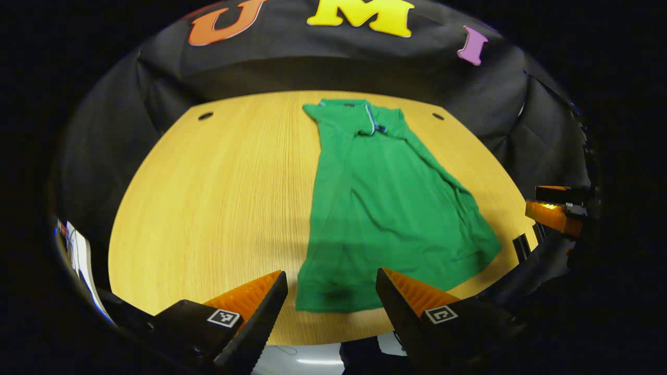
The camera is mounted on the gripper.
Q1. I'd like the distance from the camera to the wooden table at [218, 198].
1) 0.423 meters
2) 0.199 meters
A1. 2

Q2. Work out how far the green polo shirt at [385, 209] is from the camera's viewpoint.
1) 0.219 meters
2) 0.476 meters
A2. 1

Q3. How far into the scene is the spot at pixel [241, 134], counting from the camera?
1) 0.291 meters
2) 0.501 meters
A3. 1

